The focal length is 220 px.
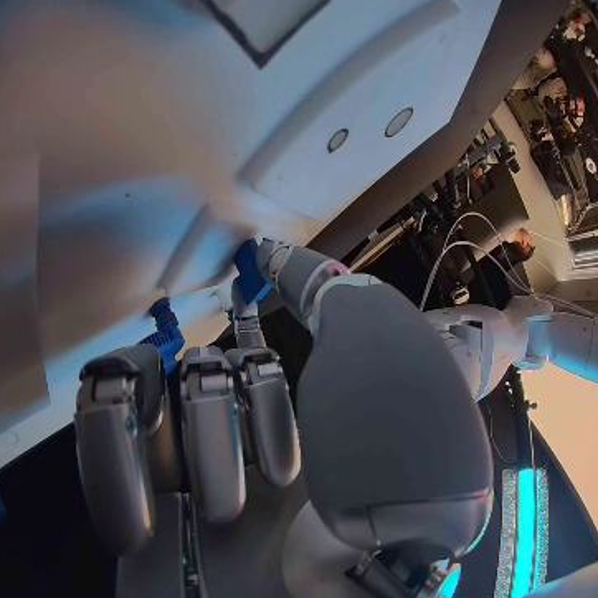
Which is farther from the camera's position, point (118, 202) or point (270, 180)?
point (270, 180)

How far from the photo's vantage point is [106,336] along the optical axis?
0.326ft

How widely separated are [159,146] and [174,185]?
1.6 centimetres

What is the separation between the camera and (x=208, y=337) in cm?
28.7

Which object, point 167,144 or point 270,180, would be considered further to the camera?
point 270,180

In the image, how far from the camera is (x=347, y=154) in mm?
124

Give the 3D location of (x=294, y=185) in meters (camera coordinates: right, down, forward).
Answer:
(-0.002, -0.050, 0.119)

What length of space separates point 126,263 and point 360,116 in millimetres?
121

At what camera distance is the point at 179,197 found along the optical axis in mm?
74

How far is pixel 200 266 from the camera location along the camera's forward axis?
0.402ft

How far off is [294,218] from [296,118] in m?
0.08

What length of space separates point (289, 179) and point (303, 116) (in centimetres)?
3.2

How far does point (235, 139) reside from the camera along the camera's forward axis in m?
0.07

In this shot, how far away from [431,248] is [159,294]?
7.476 ft

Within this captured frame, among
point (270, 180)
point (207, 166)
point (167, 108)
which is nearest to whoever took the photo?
point (167, 108)

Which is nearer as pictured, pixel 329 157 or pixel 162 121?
pixel 162 121

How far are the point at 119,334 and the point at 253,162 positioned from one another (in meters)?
0.11

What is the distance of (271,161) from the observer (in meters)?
0.09

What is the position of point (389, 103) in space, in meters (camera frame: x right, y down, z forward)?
(0.047, -0.085, 0.098)

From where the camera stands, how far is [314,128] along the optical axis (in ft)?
0.29

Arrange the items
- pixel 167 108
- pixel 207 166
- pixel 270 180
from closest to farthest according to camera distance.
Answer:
pixel 167 108
pixel 207 166
pixel 270 180

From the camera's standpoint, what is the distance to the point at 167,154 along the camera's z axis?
58mm

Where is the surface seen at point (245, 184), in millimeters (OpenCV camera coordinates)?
(-24, -41, 94)
